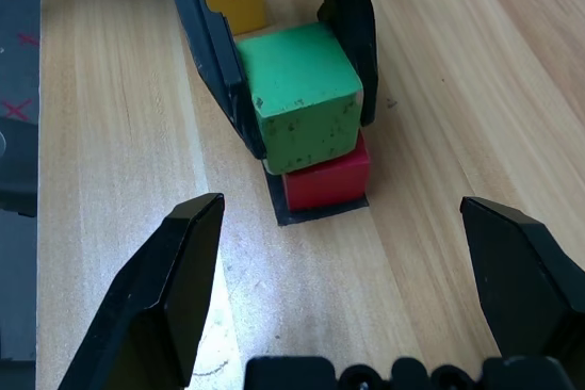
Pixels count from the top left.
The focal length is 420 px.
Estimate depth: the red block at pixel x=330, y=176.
About 20.2 cm.
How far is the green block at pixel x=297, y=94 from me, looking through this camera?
About 16.2 cm.
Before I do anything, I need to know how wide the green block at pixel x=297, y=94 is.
About 4.2 cm.
